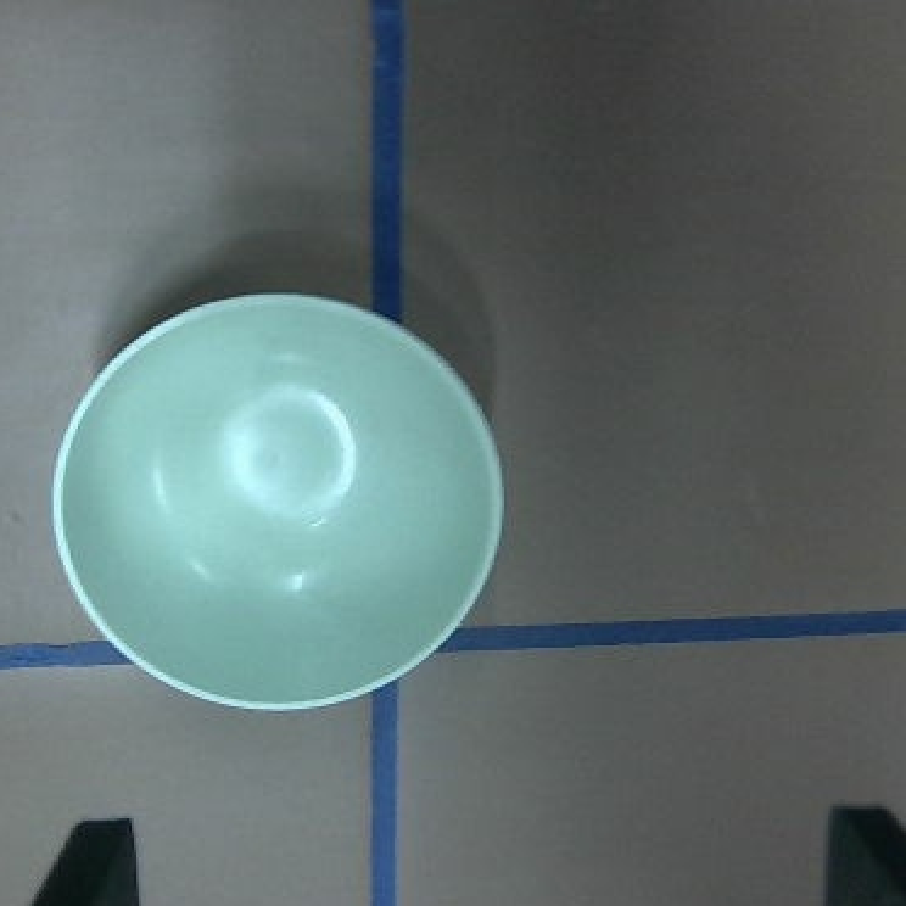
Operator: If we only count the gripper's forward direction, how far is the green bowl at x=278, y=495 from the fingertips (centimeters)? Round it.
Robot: Around 24 cm to go.
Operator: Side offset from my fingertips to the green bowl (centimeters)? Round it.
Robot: 5 cm to the left, more or less.
